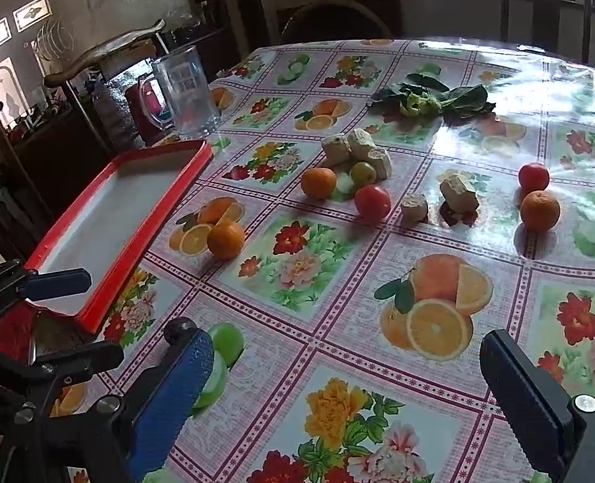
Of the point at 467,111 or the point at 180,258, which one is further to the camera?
the point at 467,111

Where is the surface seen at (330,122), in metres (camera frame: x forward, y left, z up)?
(0.467, -0.044, 0.167)

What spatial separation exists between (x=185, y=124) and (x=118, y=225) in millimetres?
218

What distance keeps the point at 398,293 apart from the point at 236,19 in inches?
76.75

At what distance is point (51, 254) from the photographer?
0.411 meters

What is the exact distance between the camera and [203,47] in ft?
4.910

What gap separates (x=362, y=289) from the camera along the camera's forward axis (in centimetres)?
25.7

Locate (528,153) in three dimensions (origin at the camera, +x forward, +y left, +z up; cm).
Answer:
(31.4, -25.4, 9.9)

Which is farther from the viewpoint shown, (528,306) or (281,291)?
(281,291)

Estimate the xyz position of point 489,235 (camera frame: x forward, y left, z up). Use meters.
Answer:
(0.257, -0.159, 0.004)

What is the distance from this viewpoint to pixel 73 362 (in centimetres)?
14.9

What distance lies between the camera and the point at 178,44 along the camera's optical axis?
4.642ft

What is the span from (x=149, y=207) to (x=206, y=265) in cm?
16.8

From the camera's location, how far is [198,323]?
273 millimetres

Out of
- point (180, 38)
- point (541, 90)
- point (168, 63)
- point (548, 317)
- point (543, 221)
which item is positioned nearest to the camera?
point (548, 317)

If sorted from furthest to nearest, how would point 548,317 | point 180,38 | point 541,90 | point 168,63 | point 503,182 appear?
point 180,38 > point 168,63 > point 541,90 > point 503,182 > point 548,317

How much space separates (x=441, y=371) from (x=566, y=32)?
151.4 cm

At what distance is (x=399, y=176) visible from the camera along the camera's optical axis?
1.127 ft

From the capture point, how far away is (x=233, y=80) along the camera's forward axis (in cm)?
62.4

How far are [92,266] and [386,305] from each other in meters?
0.341

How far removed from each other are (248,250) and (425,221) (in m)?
0.163

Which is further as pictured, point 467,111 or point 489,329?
point 467,111

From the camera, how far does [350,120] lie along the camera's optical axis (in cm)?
45.8
